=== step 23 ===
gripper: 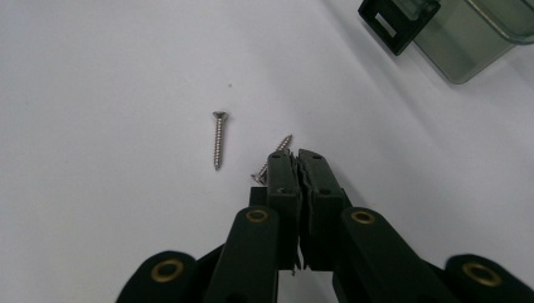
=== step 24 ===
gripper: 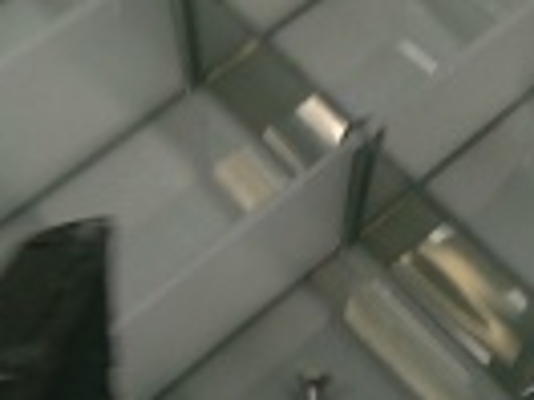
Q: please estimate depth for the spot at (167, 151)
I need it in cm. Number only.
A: 18.2
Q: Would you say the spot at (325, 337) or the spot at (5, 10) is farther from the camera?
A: spot at (5, 10)
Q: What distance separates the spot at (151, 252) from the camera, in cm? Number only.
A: 17.3
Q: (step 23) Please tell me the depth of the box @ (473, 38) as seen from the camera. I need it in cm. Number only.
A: 9.3
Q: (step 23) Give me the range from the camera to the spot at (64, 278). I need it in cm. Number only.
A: 10.7
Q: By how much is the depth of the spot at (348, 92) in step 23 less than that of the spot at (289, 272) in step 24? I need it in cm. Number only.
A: 4.1
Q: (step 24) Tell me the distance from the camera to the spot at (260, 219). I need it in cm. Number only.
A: 13.2
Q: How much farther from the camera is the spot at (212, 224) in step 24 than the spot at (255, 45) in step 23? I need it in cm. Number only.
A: 4.7
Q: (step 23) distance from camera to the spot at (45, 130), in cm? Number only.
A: 12.4
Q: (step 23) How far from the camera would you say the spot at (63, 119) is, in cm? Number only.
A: 12.5
